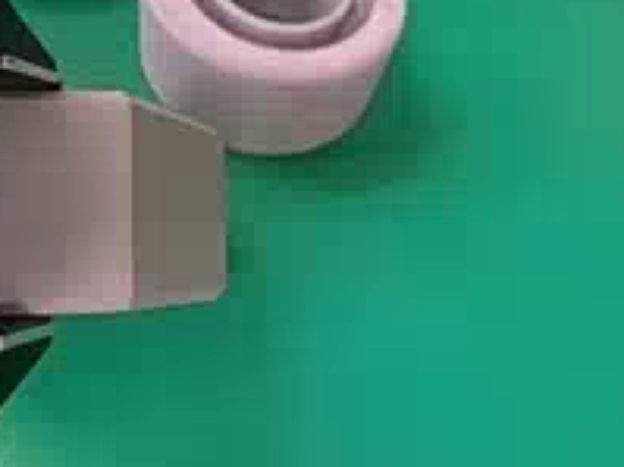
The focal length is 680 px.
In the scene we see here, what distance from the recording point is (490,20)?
32.0 cm

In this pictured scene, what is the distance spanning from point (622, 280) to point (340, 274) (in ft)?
0.40

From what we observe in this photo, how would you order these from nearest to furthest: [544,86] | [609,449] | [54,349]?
[54,349]
[609,449]
[544,86]

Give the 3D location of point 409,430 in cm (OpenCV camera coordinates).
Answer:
(3.4, 6.9, 23.9)

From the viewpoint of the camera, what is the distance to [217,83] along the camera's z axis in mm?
231

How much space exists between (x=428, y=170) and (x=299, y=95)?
0.07m

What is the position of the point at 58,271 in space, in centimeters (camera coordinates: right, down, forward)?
(-5.2, 0.8, 14.2)

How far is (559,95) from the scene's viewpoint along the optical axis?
0.31m

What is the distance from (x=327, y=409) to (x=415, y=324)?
4.6 cm

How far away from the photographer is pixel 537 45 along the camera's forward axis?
31.9 centimetres

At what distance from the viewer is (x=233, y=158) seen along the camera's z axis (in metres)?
0.27

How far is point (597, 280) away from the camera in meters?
0.28

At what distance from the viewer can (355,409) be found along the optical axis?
0.24m

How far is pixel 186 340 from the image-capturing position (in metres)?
0.24

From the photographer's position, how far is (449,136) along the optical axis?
290 mm

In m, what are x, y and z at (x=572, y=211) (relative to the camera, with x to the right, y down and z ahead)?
(0.112, -0.009, 0.287)

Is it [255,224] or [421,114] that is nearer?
[255,224]

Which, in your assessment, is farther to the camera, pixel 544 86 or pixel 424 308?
pixel 544 86

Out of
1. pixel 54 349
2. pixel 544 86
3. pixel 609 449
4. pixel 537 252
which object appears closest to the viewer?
pixel 54 349

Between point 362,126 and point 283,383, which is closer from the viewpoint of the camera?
point 283,383

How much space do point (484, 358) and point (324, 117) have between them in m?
0.11

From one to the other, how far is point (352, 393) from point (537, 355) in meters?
0.07

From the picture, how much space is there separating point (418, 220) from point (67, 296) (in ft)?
0.53
